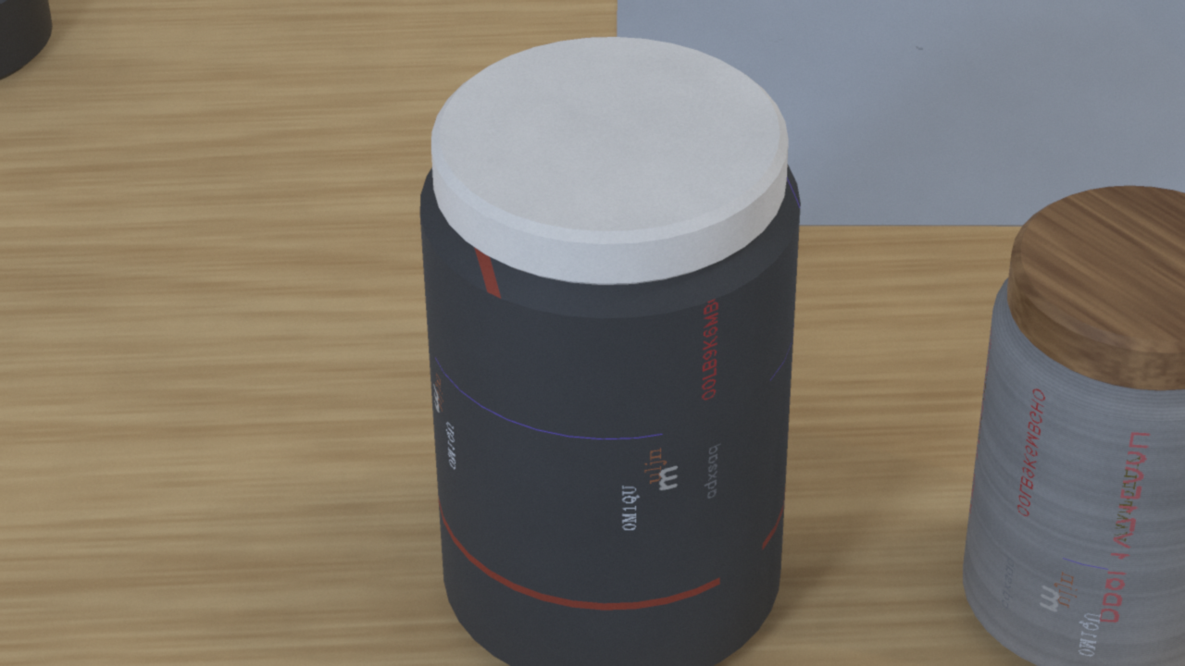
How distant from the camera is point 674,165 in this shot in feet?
1.879

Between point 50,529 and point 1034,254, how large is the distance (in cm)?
28.0

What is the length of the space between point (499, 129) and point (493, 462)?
8.0cm

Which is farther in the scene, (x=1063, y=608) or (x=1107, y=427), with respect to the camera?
(x=1063, y=608)

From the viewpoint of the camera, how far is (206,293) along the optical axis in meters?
0.774

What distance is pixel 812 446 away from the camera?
28.26 inches

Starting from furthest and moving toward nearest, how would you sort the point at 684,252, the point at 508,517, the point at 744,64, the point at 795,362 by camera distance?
the point at 744,64 > the point at 795,362 > the point at 508,517 > the point at 684,252

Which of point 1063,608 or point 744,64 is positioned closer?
point 1063,608

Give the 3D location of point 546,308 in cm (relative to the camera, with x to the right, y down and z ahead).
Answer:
(-1.0, -0.5, 56.4)

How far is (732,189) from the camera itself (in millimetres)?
565

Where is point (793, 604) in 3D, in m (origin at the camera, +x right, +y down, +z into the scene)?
(0.053, 0.072, 0.669)

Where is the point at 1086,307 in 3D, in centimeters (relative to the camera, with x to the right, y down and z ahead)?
(11.4, -0.6, 58.4)

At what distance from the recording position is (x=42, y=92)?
0.861 m

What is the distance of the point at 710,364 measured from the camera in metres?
0.579

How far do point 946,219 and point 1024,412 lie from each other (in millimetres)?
205

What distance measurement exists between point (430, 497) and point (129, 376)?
10.5 cm

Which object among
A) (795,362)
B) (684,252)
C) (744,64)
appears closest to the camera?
(684,252)

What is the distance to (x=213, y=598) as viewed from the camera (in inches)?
26.49

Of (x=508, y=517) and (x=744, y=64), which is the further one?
(x=744, y=64)

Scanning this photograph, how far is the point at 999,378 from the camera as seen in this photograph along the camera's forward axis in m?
0.609

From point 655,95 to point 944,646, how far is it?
169 millimetres

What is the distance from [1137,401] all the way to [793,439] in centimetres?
15.3

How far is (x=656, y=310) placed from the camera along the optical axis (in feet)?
1.847
